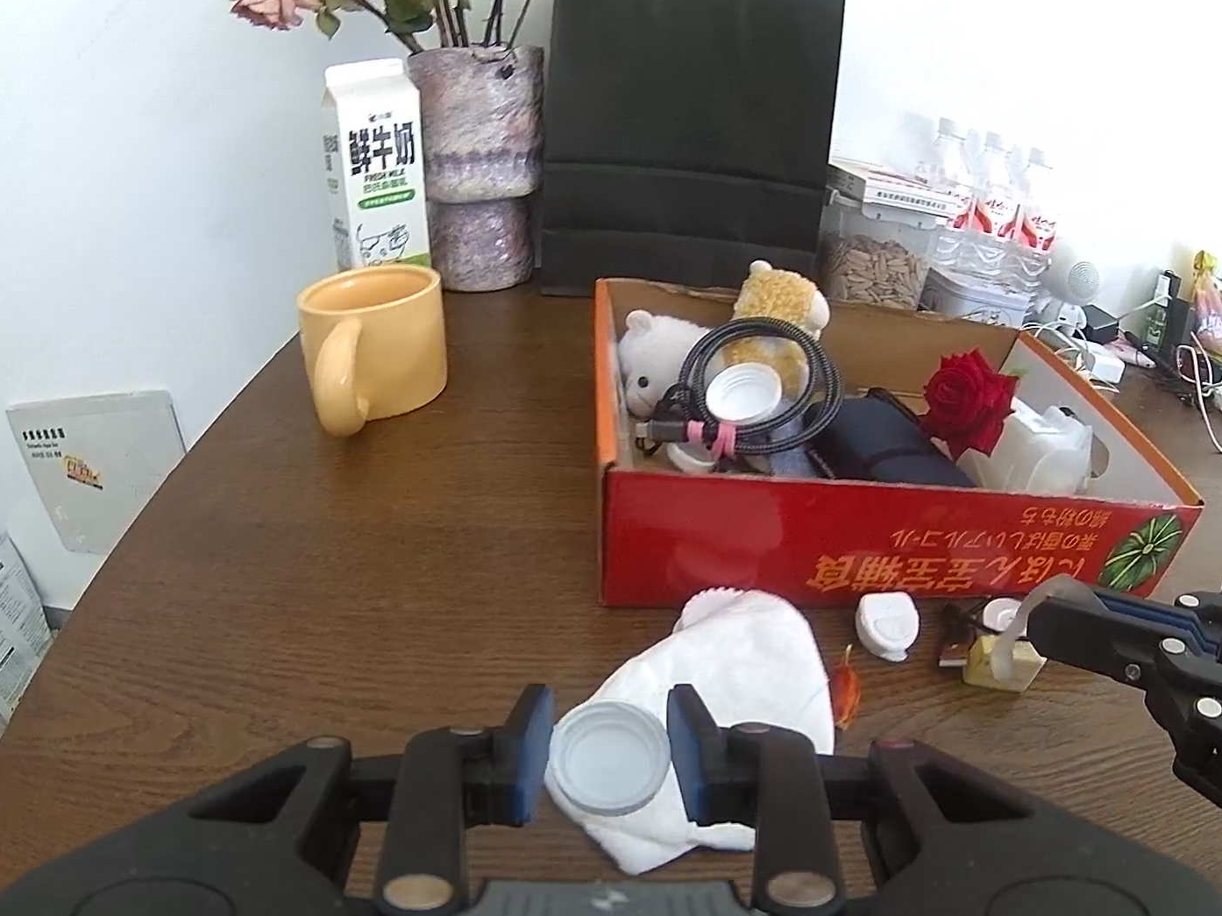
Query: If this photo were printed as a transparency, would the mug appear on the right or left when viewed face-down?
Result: Right.
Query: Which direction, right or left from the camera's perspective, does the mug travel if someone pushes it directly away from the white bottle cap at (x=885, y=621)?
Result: Left.
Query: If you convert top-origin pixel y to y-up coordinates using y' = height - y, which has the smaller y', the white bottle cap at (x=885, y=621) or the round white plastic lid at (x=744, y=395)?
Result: The white bottle cap.
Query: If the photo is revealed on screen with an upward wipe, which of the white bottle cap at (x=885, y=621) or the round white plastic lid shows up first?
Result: The white bottle cap.
